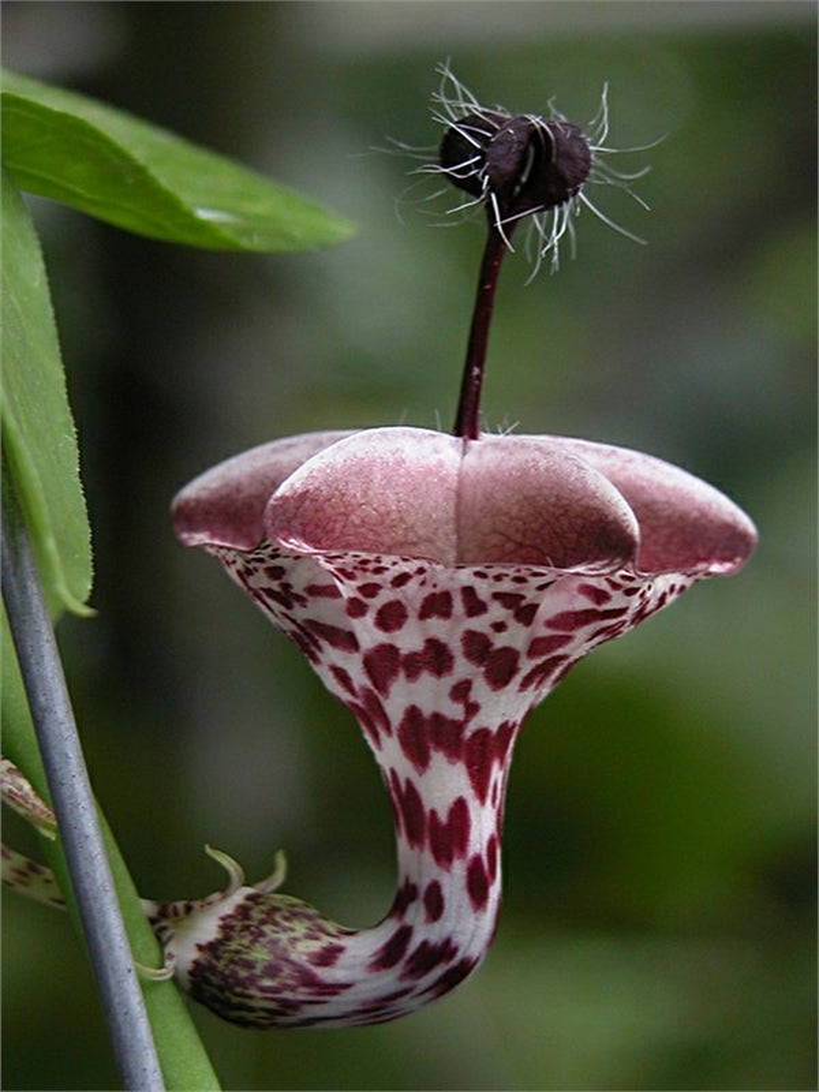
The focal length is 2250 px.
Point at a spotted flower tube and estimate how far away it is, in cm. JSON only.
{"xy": [433, 640], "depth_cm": 10.4}
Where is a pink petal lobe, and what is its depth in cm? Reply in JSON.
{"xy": [673, 512], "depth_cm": 10.9}
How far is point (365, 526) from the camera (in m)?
0.10
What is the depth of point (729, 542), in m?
0.11
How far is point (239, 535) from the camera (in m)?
0.11
